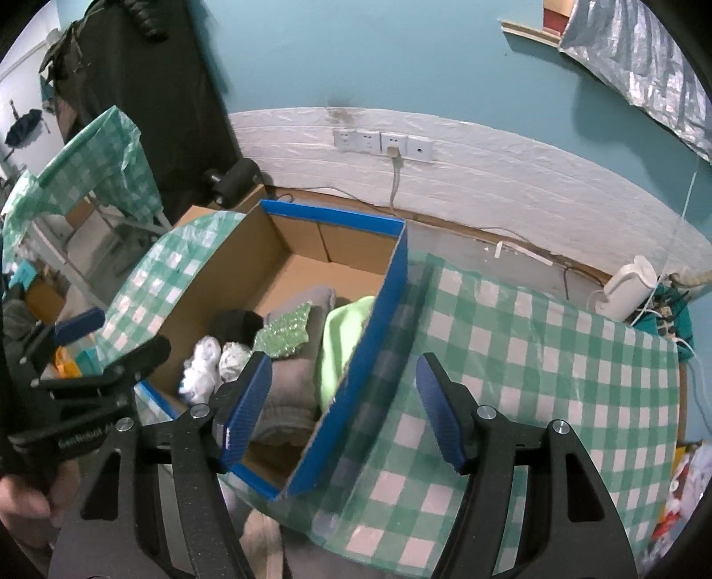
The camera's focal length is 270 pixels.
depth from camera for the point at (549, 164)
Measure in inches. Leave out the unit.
22.1
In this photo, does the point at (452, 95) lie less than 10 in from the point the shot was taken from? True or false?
False
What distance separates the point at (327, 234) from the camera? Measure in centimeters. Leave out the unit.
38.1
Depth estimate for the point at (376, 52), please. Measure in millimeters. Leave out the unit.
541
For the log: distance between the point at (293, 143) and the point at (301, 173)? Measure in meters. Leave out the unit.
0.145
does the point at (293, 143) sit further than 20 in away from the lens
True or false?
True
